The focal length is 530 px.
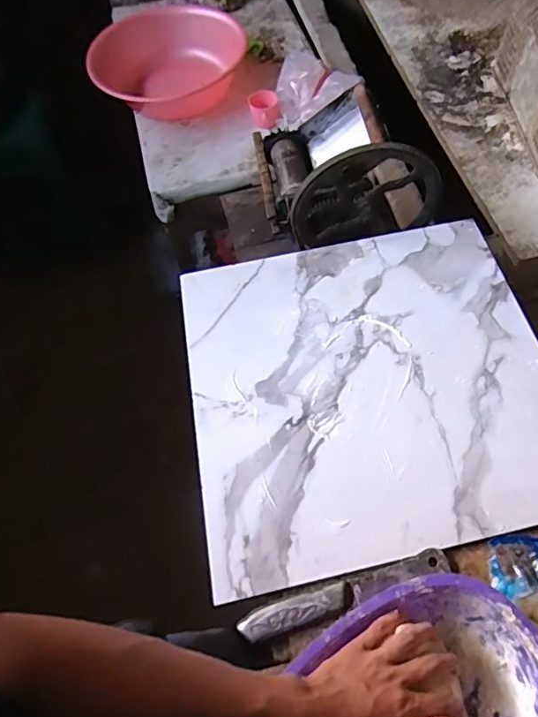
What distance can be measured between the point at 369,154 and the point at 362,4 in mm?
1247

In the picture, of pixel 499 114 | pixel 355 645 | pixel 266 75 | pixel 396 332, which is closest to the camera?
pixel 355 645

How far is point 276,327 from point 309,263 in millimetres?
138

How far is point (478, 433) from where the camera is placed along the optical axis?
674 mm

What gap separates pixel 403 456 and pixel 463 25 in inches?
59.48

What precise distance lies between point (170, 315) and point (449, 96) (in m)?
1.13

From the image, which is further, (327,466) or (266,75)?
(266,75)

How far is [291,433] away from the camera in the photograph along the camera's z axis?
70.7cm

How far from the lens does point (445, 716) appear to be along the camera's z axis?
0.47 metres

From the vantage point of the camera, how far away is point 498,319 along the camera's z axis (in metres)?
0.76

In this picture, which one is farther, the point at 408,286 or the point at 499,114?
the point at 499,114

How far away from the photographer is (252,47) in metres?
1.67

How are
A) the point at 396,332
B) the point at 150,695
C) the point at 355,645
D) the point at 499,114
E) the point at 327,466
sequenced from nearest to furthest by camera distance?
the point at 150,695, the point at 355,645, the point at 327,466, the point at 396,332, the point at 499,114

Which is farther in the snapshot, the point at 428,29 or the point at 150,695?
the point at 428,29

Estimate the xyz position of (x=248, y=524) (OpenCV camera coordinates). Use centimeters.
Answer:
(-2.3, 20.1, 65.2)

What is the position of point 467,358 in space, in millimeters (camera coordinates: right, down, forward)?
(286, 1, 731)

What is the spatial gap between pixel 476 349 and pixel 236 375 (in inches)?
13.68

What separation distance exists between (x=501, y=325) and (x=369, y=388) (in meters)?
0.23

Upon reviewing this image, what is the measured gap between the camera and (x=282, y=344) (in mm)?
787

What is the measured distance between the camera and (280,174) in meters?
1.00

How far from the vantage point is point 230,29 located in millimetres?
1667

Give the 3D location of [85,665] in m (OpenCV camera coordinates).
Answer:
(-0.122, 0.207, 0.376)

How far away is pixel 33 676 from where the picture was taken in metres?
0.35
